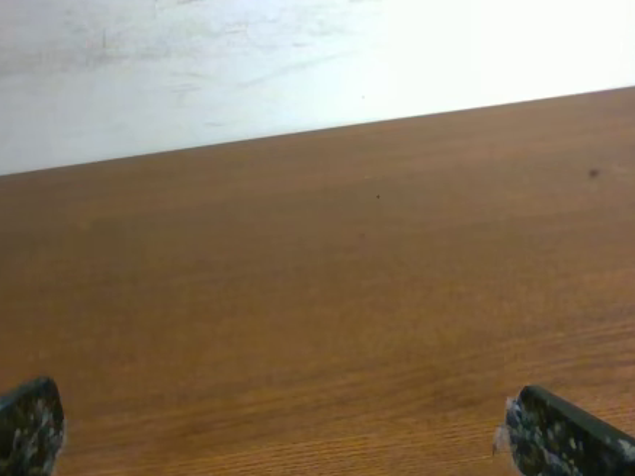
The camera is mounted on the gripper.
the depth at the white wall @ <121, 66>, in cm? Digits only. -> 54.1
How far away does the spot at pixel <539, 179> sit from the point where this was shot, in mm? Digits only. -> 460
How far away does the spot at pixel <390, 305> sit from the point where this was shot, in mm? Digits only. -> 336
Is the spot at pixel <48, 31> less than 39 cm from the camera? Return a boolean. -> false
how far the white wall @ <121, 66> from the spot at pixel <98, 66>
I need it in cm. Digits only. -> 2.6
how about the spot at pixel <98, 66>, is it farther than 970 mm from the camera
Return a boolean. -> false
